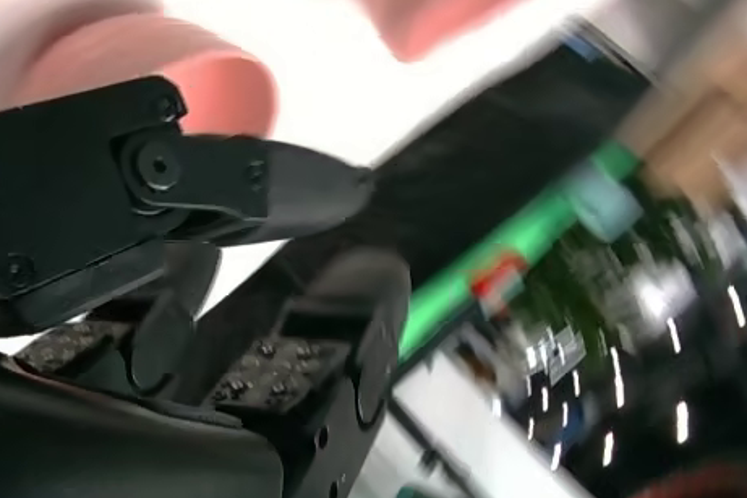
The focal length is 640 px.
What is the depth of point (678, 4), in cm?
176.9
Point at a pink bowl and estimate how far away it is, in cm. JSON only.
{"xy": [226, 85], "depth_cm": 26.4}
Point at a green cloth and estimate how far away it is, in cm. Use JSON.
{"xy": [540, 223], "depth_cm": 102.6}
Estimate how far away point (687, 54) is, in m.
1.824
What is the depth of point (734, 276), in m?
3.781
